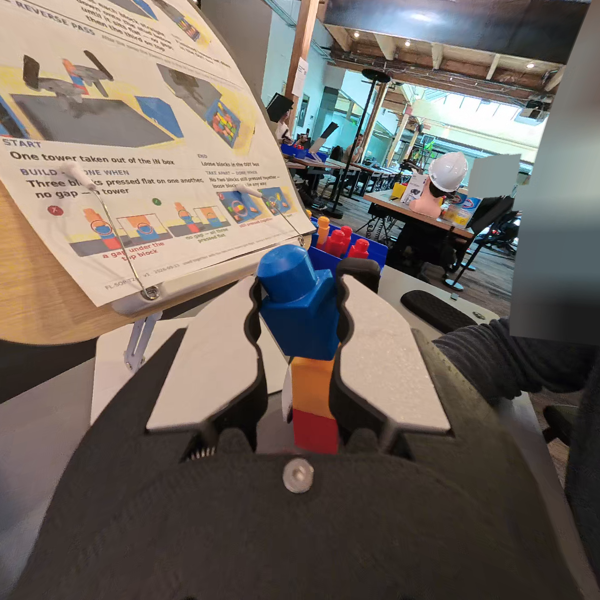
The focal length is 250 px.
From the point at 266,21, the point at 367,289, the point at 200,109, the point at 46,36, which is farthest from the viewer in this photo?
the point at 266,21

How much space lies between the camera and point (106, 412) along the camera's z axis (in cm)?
6.4

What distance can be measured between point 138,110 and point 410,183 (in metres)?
2.07

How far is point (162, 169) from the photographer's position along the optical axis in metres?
0.21

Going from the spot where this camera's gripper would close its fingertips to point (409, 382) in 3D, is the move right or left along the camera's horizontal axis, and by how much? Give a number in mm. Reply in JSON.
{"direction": "right", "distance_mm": 32}

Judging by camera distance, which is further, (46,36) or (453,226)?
(453,226)

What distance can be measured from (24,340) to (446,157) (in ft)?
6.31

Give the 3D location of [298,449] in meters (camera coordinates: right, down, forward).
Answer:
(-0.002, 0.166, 0.279)

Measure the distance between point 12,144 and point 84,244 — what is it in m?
0.06

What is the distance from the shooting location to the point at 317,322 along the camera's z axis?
4.86 inches

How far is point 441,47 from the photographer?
15.600ft

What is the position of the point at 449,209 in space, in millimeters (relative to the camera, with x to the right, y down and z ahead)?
(1035, -630, 1746)

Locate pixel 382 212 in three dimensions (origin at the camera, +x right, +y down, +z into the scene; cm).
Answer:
(62.5, -65.5, 189.6)

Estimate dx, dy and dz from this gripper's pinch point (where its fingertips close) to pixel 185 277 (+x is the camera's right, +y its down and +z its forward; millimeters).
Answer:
(-82, -6, 37)

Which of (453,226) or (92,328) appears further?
(453,226)

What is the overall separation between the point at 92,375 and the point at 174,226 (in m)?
0.22

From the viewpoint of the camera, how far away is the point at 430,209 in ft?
5.48

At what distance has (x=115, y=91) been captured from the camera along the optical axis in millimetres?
193

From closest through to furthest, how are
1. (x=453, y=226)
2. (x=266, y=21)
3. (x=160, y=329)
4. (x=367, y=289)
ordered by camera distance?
(x=367, y=289) < (x=160, y=329) < (x=453, y=226) < (x=266, y=21)

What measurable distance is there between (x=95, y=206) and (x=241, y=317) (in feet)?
0.48

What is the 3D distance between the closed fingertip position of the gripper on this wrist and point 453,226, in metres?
1.81

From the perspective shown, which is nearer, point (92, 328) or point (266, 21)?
point (92, 328)

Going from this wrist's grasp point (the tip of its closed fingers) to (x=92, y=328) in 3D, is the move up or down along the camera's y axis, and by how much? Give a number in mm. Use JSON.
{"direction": "down", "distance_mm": 28}

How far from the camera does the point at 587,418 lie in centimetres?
29.9

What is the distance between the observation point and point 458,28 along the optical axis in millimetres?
3018

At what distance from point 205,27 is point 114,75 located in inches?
8.03

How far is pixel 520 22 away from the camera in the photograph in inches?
109.65
